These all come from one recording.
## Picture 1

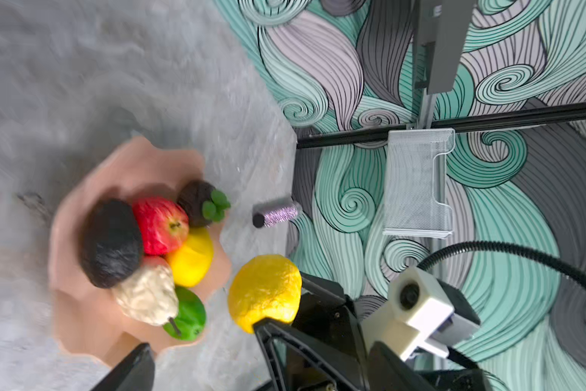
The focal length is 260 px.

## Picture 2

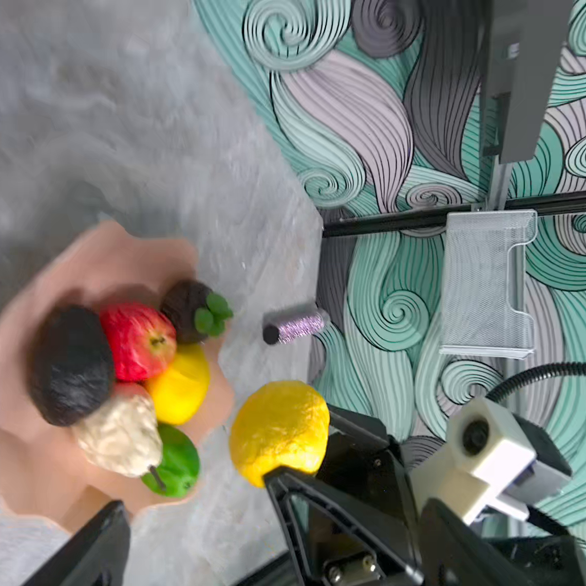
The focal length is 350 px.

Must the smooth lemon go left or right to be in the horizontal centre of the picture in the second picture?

right

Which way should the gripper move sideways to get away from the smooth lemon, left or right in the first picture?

right

